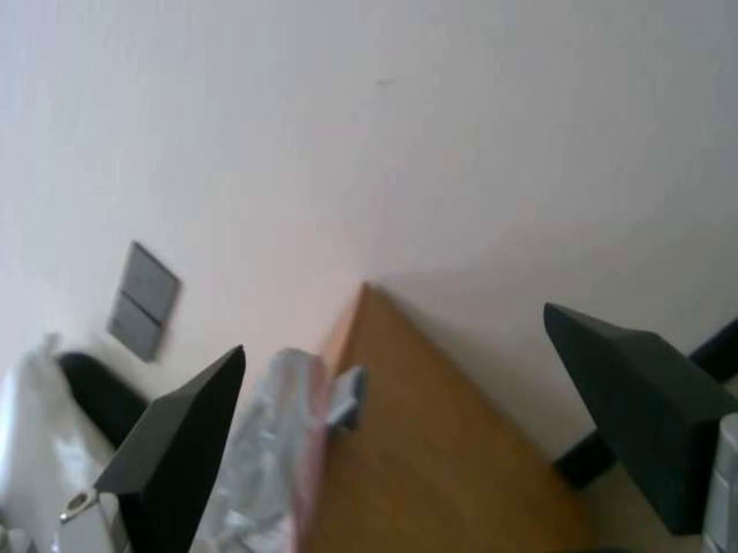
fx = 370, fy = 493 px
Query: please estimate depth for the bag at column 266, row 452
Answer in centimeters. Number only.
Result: 29.7
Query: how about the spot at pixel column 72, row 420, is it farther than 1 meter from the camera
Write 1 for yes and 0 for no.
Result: 0
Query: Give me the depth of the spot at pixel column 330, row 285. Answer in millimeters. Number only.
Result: 559
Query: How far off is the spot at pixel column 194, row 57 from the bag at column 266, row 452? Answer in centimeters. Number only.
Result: 40.0
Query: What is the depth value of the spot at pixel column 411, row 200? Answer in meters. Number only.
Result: 0.489
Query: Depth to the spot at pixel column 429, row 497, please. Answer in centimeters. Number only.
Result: 39.8
